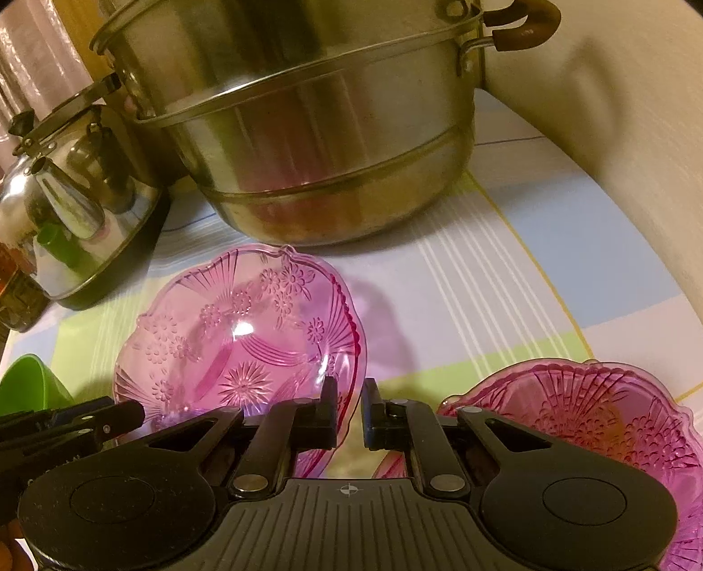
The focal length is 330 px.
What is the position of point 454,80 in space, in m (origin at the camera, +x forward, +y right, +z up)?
(0.178, 0.065, 0.131)

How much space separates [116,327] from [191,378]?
17.7 centimetres

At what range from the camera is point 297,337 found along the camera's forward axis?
0.194m

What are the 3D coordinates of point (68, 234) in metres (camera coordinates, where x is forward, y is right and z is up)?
(0.264, -0.304, 0.061)

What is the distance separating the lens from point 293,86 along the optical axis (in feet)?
0.494

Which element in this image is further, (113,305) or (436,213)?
(113,305)

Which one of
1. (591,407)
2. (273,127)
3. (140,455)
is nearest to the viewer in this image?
(140,455)

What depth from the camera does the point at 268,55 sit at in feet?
0.448

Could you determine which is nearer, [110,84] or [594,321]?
[594,321]

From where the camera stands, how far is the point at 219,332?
0.662 ft

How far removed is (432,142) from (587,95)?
19.9 centimetres

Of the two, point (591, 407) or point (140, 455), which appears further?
point (591, 407)

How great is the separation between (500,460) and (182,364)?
0.637 ft

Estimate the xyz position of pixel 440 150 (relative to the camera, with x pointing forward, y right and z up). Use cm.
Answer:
(20.9, 6.0, 9.2)

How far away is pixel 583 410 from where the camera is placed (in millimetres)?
129

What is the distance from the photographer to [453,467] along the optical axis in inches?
2.32

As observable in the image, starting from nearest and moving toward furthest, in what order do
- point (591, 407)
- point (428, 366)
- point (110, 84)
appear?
point (591, 407) → point (428, 366) → point (110, 84)

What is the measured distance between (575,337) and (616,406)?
0.216 ft

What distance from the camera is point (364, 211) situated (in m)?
0.222

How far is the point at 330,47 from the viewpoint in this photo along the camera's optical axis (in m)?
0.137

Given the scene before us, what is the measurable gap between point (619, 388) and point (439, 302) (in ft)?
0.420

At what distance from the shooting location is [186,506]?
1.72 inches
